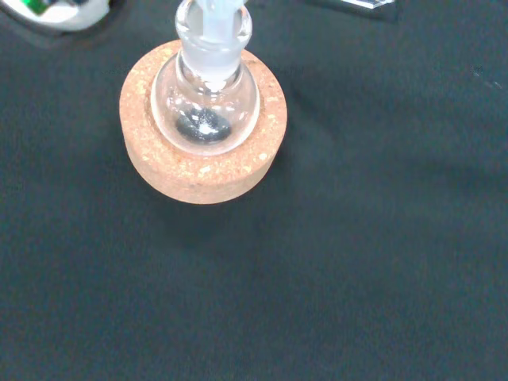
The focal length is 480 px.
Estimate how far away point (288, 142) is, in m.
0.261
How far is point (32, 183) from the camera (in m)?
0.230
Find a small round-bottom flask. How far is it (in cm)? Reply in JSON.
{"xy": [205, 93], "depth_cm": 20.4}
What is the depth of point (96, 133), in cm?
24.4
